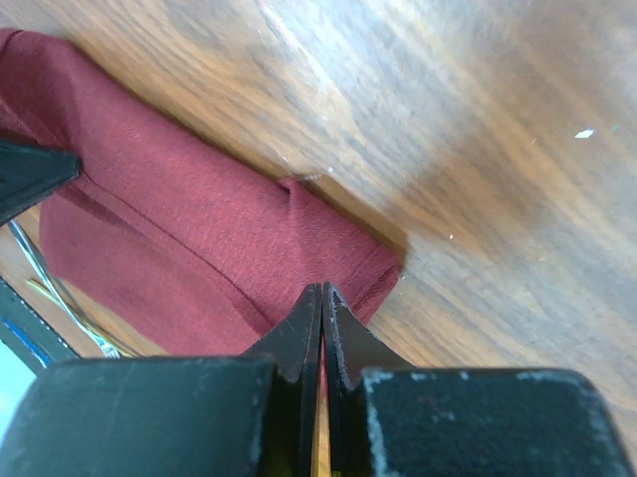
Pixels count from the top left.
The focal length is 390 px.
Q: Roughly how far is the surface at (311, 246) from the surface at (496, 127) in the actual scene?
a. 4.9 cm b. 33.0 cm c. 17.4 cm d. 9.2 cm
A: d
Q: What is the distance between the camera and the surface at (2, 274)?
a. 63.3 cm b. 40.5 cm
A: b
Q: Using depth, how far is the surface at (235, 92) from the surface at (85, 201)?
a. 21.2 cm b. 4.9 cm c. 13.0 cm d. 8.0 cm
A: c
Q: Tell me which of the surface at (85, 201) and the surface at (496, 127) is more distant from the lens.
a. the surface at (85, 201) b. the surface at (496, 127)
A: a
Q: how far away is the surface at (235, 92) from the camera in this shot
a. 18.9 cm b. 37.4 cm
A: a
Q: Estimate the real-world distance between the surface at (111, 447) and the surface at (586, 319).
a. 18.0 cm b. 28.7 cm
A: a
